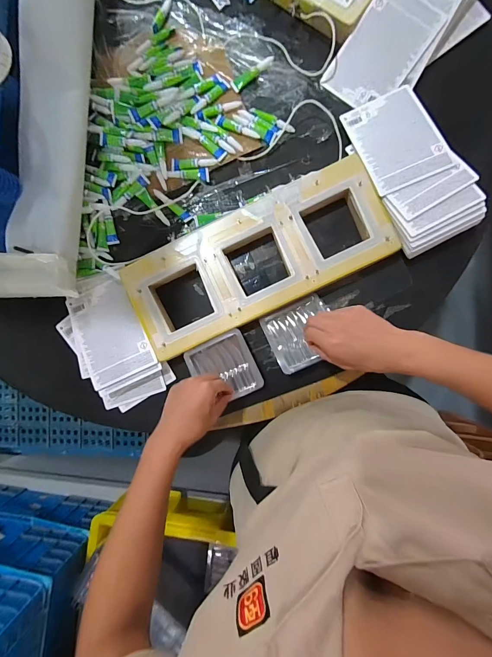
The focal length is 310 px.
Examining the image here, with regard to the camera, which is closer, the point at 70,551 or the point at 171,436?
the point at 171,436

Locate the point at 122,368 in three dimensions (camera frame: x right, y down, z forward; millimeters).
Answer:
(-205, 67, 523)

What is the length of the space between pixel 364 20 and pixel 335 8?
50mm

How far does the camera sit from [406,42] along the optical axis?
1.633ft

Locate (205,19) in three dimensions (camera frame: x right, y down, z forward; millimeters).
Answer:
(-71, -539, 549)

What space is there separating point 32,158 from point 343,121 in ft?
1.632

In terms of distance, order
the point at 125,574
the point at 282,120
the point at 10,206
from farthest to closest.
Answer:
the point at 282,120 → the point at 10,206 → the point at 125,574

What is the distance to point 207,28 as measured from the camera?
1.794ft

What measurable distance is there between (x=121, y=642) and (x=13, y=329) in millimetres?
548

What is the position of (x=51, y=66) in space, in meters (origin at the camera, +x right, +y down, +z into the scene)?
(-0.286, -0.384, 0.462)

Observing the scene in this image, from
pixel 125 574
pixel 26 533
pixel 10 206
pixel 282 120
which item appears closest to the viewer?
pixel 125 574

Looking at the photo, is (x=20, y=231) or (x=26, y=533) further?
(x=26, y=533)

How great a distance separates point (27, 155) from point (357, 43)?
0.552 metres

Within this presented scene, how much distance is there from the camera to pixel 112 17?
562mm

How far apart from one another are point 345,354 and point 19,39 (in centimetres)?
62.8

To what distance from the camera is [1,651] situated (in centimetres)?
41.3

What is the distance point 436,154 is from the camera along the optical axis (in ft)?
1.544

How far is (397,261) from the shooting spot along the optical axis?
51.9cm

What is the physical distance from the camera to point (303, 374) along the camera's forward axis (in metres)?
0.535

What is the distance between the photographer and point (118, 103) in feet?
1.764

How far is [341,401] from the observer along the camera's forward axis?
19.07 inches

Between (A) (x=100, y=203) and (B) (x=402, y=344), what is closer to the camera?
(B) (x=402, y=344)

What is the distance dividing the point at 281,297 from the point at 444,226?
0.854 ft
